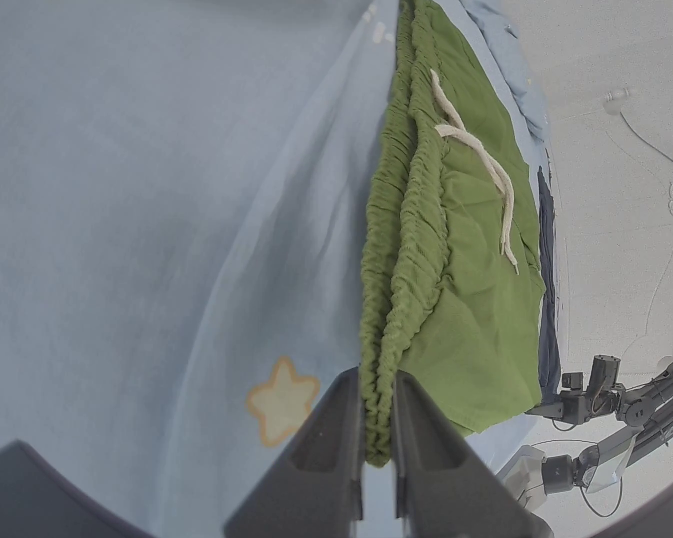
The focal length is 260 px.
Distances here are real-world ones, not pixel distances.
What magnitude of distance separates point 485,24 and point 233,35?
70.4 cm

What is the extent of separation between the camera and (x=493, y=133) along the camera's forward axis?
0.21m

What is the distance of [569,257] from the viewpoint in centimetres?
78.1

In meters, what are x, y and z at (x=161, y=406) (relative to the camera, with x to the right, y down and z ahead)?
(-0.060, 0.048, 0.076)

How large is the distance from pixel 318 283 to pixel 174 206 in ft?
0.22

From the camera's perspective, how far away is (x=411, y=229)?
106 mm

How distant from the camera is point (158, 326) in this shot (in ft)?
0.26

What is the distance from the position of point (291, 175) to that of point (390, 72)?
126 mm

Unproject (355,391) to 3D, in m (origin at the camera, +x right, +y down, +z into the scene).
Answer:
(0.005, 0.039, 0.080)

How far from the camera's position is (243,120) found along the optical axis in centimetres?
9.5

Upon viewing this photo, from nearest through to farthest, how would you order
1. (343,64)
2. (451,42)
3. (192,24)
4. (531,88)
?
(192,24) < (343,64) < (451,42) < (531,88)

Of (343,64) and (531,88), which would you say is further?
(531,88)

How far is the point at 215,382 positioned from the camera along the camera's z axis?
0.09 meters

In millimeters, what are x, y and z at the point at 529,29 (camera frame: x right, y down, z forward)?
(1109, -1419, 868)

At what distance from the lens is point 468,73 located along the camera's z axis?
0.18 meters

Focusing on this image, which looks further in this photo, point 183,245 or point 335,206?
point 335,206

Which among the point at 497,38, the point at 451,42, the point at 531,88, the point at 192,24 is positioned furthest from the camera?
the point at 531,88

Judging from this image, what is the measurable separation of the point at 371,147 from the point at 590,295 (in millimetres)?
1075

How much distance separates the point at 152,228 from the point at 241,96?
0.07 m

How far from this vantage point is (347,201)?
13.2 centimetres

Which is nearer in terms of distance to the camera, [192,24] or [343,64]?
[192,24]

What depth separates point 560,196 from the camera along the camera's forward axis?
33.62 inches

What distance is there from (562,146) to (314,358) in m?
1.46
